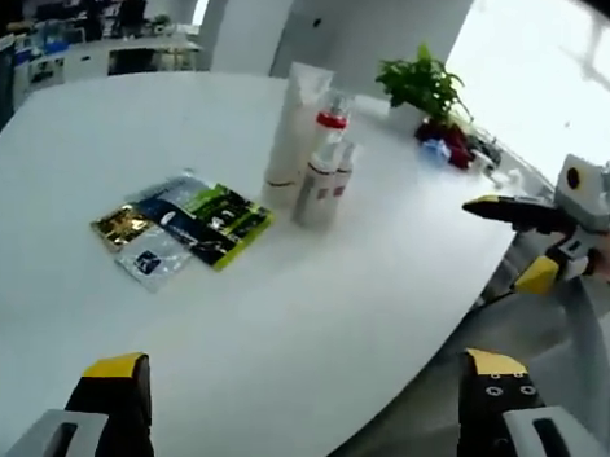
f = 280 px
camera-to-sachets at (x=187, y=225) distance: 11.3 inches
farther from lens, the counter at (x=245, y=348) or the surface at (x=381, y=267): the surface at (x=381, y=267)
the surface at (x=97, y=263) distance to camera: 8.4 inches
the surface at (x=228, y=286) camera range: 9.8 inches
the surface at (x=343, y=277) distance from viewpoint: 12.1 inches
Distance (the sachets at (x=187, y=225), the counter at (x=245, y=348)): 6.1 inches
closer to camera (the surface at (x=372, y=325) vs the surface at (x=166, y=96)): the surface at (x=372, y=325)
